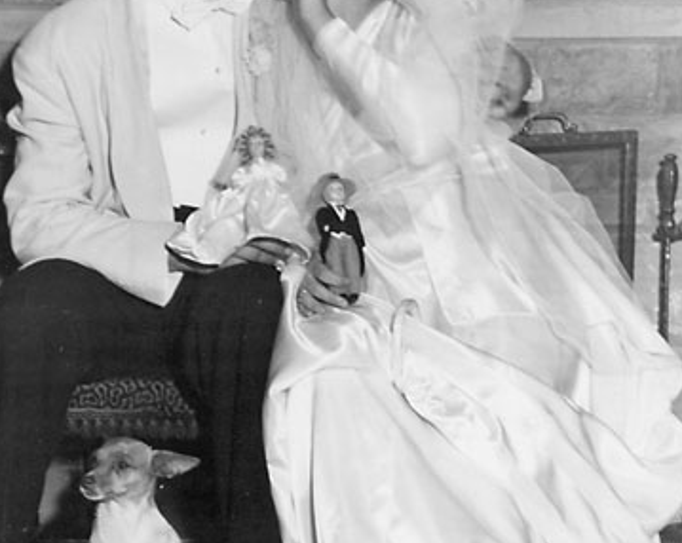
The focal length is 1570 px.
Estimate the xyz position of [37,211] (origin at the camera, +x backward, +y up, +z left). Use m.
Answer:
(-3.60, 0.14, 0.70)

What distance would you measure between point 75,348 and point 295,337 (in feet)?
1.62

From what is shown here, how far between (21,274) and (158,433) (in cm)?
48

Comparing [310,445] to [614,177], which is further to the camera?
[614,177]

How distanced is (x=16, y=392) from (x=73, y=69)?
2.83 feet

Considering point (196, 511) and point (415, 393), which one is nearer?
point (415, 393)

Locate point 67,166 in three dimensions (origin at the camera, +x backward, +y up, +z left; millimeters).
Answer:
(-3672, 247, 642)

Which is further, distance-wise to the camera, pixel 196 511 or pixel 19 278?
pixel 196 511

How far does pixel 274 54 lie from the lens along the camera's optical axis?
12.3 feet

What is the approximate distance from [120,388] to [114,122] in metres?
0.63

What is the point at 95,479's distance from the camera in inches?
122

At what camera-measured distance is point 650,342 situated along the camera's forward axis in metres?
3.58

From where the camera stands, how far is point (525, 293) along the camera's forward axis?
3.49 metres

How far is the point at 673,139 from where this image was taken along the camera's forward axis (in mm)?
4199

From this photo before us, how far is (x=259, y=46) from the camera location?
375cm

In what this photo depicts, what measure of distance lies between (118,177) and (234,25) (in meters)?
0.47

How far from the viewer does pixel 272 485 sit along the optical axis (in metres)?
3.18

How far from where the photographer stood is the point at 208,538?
3.99 meters

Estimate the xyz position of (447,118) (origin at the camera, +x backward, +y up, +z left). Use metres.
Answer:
(-3.52, 0.34, -0.24)

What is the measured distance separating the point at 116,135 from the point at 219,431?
84 cm

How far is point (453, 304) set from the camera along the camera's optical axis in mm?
3460
